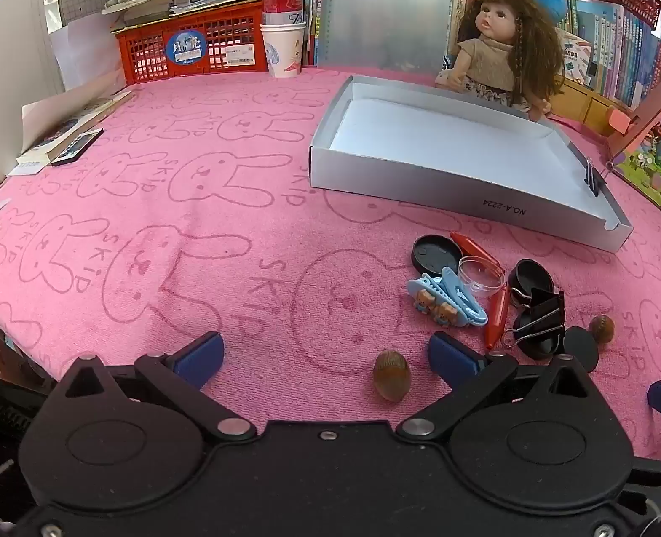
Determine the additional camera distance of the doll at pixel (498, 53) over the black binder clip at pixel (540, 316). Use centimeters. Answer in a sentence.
Depth difference is 20.1 cm.
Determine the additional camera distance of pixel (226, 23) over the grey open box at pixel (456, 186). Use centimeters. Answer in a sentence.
Depth difference is 22.1 cm.
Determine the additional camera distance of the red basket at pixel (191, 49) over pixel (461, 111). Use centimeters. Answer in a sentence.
Depth difference is 12.1 cm.
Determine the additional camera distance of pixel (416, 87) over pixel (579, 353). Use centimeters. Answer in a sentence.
Depth difference is 21.1 cm.
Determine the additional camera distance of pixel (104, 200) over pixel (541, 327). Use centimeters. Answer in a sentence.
Depth difference is 8.8 cm.
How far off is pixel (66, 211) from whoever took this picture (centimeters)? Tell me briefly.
Roughly 22.4 cm.
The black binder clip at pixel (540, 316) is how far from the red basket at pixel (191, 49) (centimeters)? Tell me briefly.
Around 69.8 cm, point to point.
